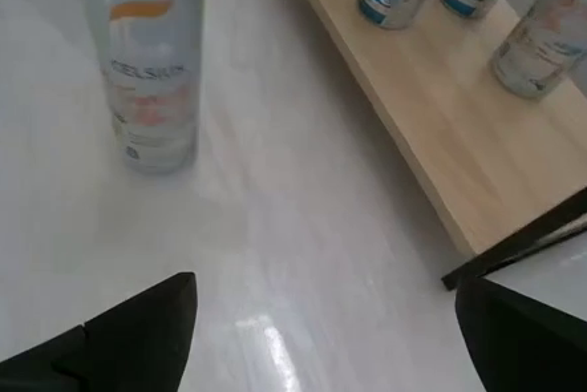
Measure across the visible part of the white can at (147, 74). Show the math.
Real size ≈ 5.1 cm
Opposite edges: (104, 74), (199, 74)
Size in the image = 199 - 104 = 95 px
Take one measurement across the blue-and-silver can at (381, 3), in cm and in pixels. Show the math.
Real size ≈ 5.0 cm
Opposite edges: (359, 3), (421, 3)
Size in the image = 421 - 359 = 62 px
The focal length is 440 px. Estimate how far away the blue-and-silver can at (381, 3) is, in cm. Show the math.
Distance from the camera = focal length * real size / size in the image = 440 * 5.0 / 62 = 35.5 cm
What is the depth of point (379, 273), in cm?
31.2
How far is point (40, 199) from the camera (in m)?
0.283
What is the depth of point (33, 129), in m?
0.305
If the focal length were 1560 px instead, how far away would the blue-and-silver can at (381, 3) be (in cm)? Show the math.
Distance from the camera = focal length * real size / size in the image = 1560 * 5.0 / 62 = 125.8 cm
